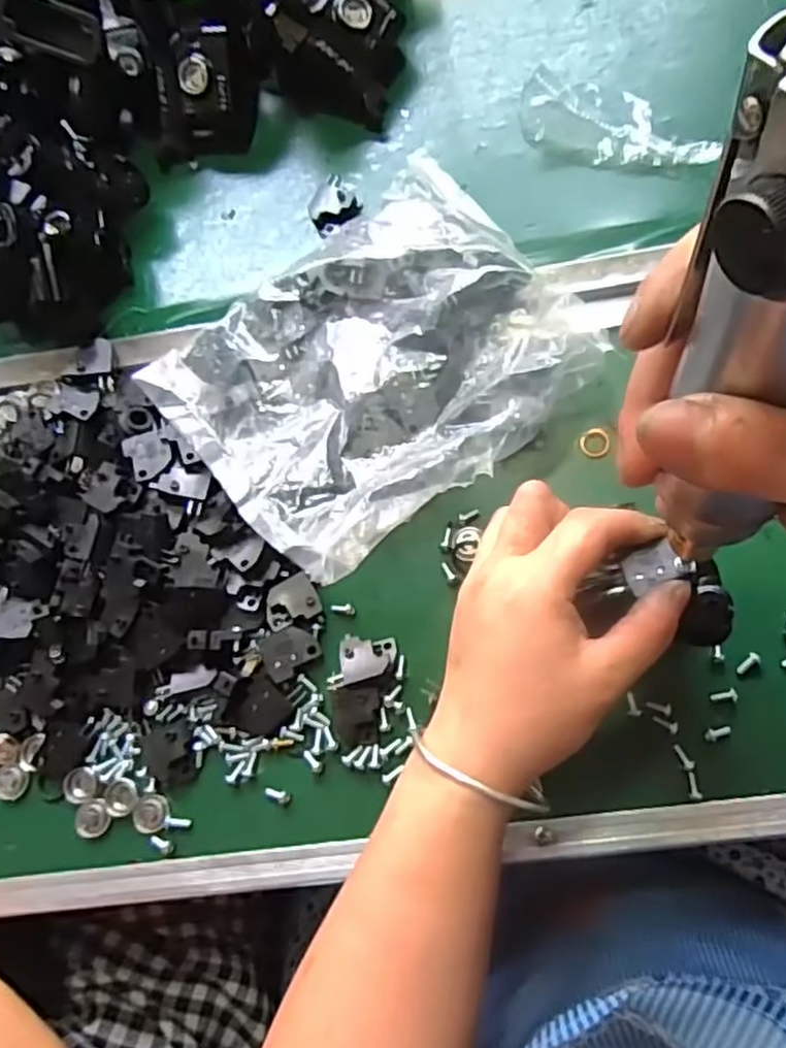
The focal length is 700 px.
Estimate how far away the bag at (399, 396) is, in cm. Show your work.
Edges: (228, 496), (525, 258)
Physical size ≈ 19.5 cm
Size in the image = √((525 - 228)² + (496 - 258)²) = 381 px
Depth = focal length × physical size / size in the image = 700 × 19.5 / 381 = 35.8 cm
